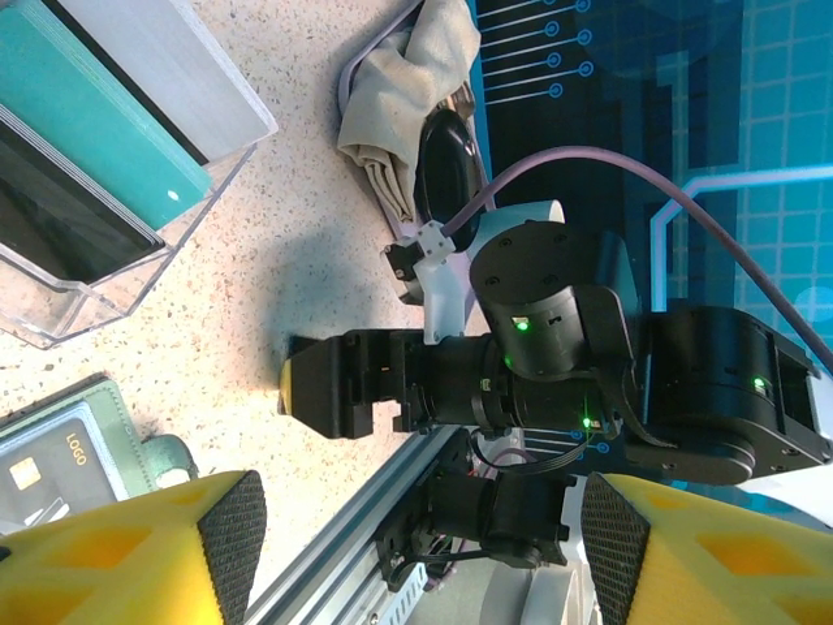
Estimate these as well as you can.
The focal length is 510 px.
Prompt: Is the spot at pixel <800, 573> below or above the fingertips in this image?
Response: below

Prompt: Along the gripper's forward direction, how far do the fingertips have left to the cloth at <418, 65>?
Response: 40.3 centimeters

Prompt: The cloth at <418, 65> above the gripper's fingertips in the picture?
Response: yes

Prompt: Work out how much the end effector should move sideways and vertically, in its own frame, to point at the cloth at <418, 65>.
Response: 0.7 centimeters left, 6.4 centimeters up

